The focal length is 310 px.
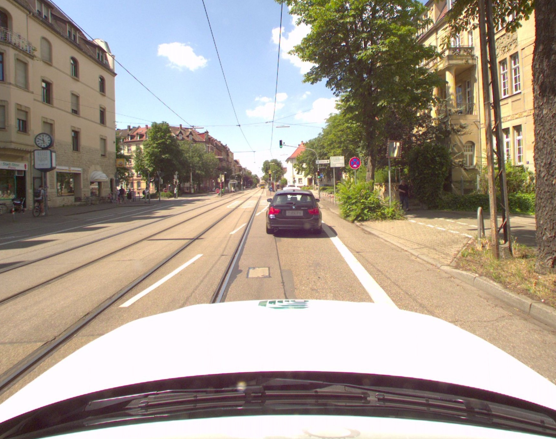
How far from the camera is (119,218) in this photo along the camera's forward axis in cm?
1870

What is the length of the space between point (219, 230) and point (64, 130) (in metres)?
25.0

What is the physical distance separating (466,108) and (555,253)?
68.2ft

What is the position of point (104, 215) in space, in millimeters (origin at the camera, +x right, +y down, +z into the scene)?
(-12154, -320, 21971)

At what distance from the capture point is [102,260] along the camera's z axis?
23.2 ft

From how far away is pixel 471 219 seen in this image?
11.5 metres

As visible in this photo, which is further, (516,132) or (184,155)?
(184,155)

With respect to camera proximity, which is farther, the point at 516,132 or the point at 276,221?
the point at 516,132

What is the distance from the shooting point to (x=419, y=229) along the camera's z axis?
10.2 metres

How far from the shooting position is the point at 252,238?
916cm

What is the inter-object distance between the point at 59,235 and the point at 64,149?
2007cm

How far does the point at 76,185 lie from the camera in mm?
29817

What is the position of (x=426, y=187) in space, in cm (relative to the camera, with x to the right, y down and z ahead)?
(736, -160, 1526)

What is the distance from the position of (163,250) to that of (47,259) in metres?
2.48

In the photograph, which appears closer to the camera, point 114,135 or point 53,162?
point 53,162

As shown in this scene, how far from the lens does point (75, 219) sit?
19292 millimetres

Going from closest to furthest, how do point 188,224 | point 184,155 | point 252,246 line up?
point 252,246
point 188,224
point 184,155

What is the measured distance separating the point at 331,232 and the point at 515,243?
503cm

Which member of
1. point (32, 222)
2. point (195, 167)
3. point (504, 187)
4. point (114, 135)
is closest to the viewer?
point (504, 187)

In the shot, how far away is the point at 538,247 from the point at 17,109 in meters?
27.9

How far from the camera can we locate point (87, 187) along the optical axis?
1225 inches

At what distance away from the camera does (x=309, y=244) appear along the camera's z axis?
27.4ft

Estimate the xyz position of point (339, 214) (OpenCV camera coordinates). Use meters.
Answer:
(3.20, -0.29, 16.25)
